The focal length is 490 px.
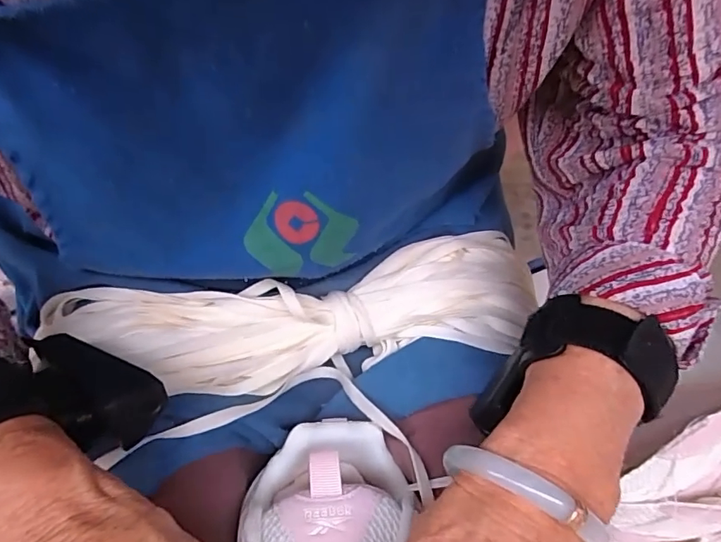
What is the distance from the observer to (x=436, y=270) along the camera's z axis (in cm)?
33.4

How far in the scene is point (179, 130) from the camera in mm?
216

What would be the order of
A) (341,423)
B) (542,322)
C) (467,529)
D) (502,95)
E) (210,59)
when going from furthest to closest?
(341,423) → (502,95) → (542,322) → (210,59) → (467,529)

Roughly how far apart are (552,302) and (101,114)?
0.21 meters

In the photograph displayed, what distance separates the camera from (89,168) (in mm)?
222

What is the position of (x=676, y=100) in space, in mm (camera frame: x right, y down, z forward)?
(143, -77, 221)

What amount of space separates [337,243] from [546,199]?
0.468 feet

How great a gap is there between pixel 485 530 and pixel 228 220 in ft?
0.62

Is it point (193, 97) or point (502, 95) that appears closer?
point (193, 97)

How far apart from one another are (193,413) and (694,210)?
274 mm

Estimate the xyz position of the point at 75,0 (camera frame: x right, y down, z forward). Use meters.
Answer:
(-0.092, -0.087, 0.158)

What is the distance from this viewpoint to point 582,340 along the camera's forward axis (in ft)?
0.67

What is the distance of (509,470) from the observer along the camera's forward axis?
177 mm

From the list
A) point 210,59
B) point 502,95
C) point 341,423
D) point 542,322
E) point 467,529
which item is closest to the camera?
point 467,529

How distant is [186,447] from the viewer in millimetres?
270

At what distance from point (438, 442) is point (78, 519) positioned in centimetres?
17.5

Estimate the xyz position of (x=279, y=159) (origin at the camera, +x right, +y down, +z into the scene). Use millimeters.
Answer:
(-39, -54, 238)

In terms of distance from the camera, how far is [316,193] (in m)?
0.25

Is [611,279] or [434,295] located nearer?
[611,279]

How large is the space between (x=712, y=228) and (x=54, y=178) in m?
0.30

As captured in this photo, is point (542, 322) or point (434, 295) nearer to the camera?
point (542, 322)

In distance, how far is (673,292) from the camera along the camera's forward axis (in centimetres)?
20.5

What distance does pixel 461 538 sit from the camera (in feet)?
0.56
